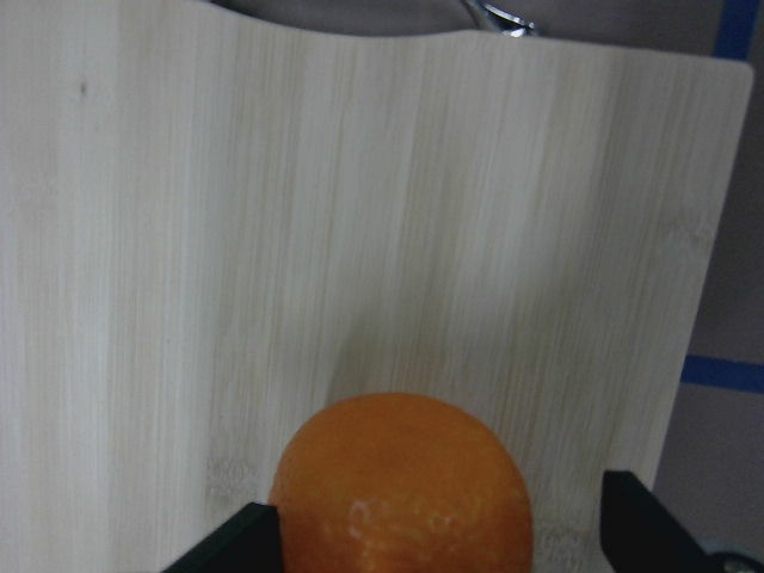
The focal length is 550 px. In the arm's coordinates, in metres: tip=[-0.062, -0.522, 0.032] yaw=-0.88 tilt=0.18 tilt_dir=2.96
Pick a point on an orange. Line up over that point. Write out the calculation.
Orange: pixel (406, 491)
Where the gripper would land: (431, 456)
Offset right in the image ~ -0.002 m
Offset up in the image ~ 0.023 m, after correcting for the viewing angle (in raw pixels, the point is below the landing spot)
Image right, in the arm's axes = (cos(yaw), sin(yaw)) = (cos(-0.88), sin(-0.88)) = (0.637, -0.771)
Image up, in the arm's axes = (-sin(yaw), cos(yaw)) = (0.771, 0.637)
Move = offset right * image right + offset up * image up = -0.002 * (0.637, -0.771) + 0.023 * (0.771, 0.637) = (0.016, 0.016) m
New position = tip + move = (-0.062, -0.522) + (0.016, 0.016) = (-0.046, -0.506) m
Length of the move = sqrt(0.016**2 + 0.016**2) = 0.023 m
Lined up before moving (within 0.02 m)? 0.023 >= 0.02, so no
